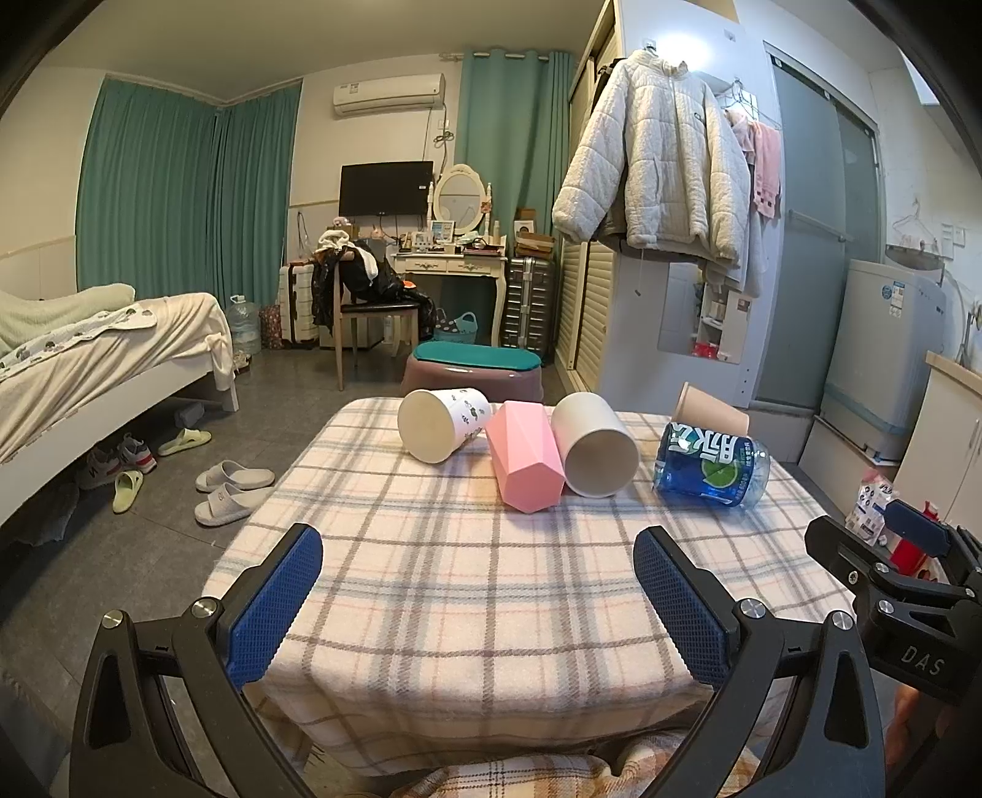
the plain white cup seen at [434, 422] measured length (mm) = 93
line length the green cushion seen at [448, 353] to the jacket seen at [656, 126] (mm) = 956
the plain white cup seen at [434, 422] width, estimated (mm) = 65
